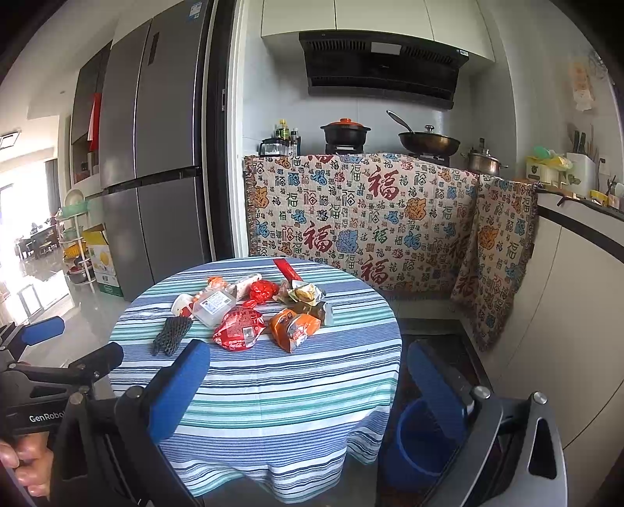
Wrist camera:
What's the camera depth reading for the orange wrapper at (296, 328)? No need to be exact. I'd say 0.42 m.
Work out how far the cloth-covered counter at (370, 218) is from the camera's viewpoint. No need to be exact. It's about 0.90 m away.
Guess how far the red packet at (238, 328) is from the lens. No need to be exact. The red packet at (238, 328) sits about 0.42 m away.
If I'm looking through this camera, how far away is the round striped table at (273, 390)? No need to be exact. Close to 0.34 m.
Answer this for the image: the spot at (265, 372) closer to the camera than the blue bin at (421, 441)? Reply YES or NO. YES.
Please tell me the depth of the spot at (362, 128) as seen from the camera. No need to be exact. It's 1.01 m away.
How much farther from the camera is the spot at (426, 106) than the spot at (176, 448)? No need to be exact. About 0.89 m.
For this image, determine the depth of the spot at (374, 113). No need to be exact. Roughly 1.22 m from the viewpoint.
